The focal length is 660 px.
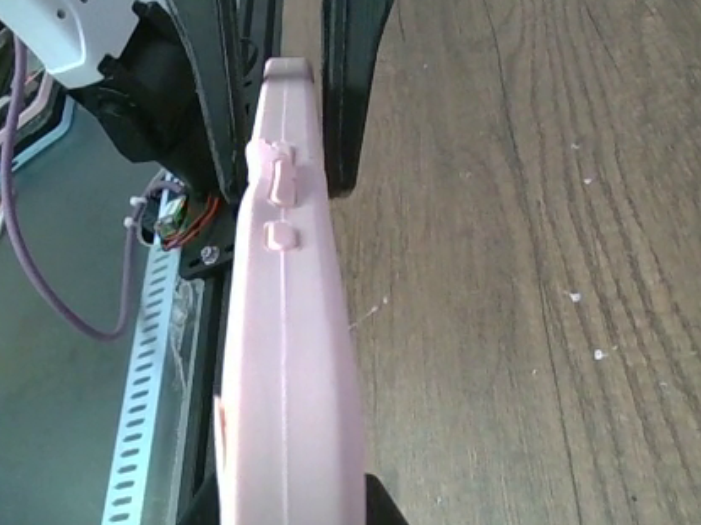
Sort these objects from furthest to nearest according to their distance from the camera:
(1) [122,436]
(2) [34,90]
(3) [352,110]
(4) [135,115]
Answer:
(2) [34,90] → (1) [122,436] → (4) [135,115] → (3) [352,110]

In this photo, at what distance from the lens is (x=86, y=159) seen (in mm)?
716

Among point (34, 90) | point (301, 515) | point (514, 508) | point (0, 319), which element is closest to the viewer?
point (301, 515)

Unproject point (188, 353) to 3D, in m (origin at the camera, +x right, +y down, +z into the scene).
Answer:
(-0.116, 0.065, 0.465)

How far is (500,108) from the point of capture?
422 millimetres

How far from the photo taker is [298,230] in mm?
88

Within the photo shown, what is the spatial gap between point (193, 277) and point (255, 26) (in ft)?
0.901

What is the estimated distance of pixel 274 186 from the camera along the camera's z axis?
0.095 m

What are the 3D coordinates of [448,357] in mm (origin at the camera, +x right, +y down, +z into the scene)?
(52, 50, 355)

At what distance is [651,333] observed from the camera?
1.005 ft

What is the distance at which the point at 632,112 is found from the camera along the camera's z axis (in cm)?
37.0

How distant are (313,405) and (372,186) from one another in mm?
388

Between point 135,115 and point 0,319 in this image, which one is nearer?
point 135,115

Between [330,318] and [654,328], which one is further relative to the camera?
[654,328]

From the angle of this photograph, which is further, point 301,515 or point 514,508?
point 514,508

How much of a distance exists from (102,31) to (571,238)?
304 mm

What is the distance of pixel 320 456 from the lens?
0.217ft

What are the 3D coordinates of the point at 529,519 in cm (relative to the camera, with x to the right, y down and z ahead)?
(7.9, 11.3, 29.3)

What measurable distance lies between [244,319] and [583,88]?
14.59 inches

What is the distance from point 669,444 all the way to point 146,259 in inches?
16.47

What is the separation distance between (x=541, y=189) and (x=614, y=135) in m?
0.047

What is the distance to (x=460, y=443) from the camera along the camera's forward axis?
12.90 inches

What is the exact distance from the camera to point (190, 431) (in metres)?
0.426
